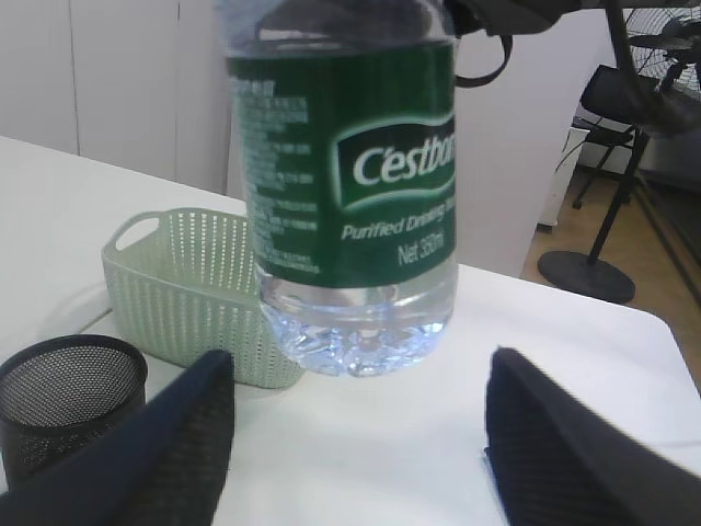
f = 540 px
Is the bottle at (345,186) nearer to the point the photo was taken from than the spot at (680,261)? (Y/N) Answer: Y
Which is further into the scene, the spot at (368,391) or the spot at (7,81)? Answer: spot at (7,81)
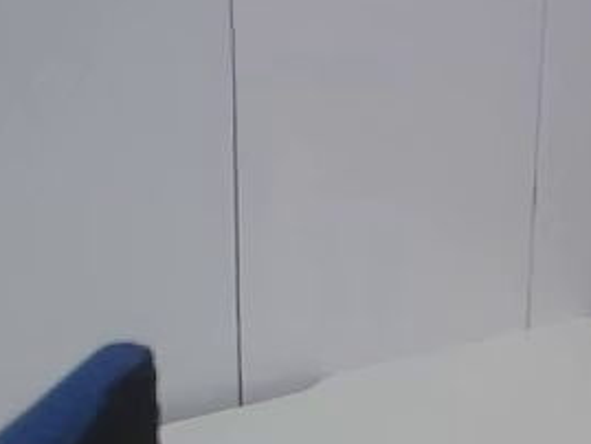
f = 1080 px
Is the spot at (396,190) nearer to the point the photo was taken from than the spot at (121,383)? (Y/N) Answer: N
